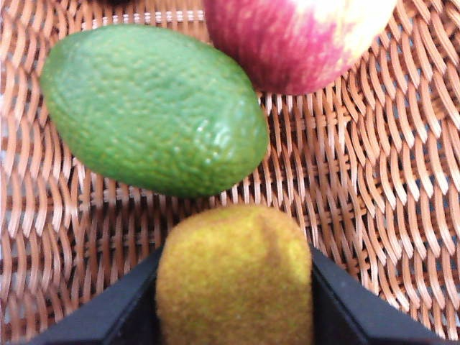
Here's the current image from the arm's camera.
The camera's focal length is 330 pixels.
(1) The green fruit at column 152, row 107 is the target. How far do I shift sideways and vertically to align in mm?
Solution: left: 27; up: 54
